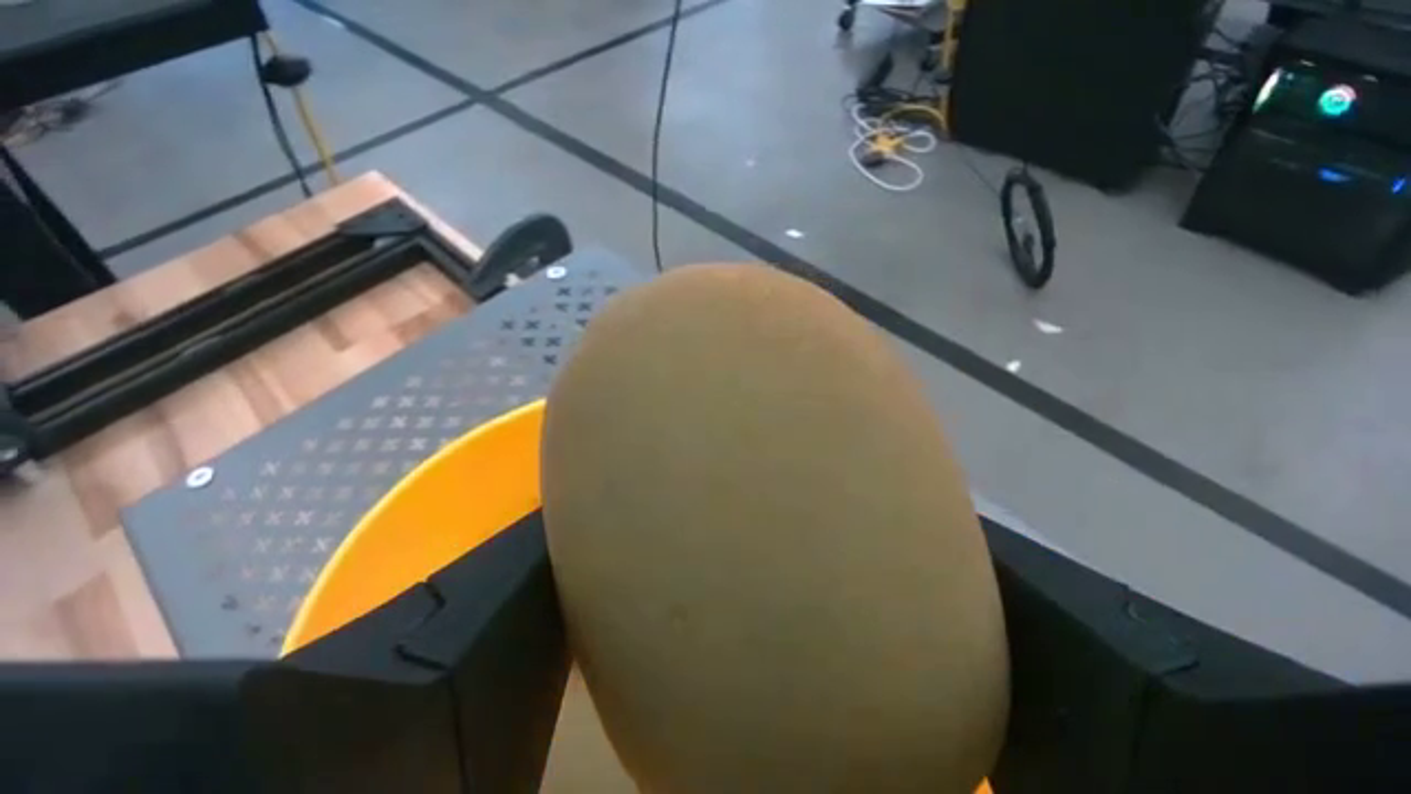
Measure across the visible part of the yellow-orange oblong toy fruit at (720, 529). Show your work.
Actual span ≈ 4.6 cm
Endpoints: (547, 529), (979, 529)
Span in the image = 979 - 547 = 432 px
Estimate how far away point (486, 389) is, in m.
0.301
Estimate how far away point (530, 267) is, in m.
0.596
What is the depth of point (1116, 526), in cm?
139.0
